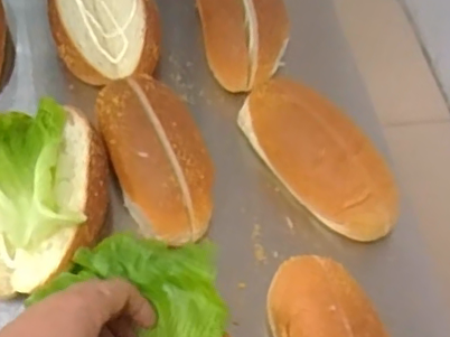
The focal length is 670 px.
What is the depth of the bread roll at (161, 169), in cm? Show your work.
Opposite edges: (134, 74), (192, 241)
Real span: about 13.9 cm
Span in pixels = sqrt((192 - 134)^2 + (241 - 74)^2) = 177 px
Depth = focal length * real span / span in pixels = 670 * 13.9 / 177 = 52.6 cm
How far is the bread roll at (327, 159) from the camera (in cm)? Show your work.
Opposite edges: (252, 89), (391, 229)
Real span: about 15.6 cm
Span in pixels = sqrt((391 - 252)^2 + (229 - 89)^2) = 197 px
Depth = focal length * real span / span in pixels = 670 * 15.6 / 197 = 53.1 cm
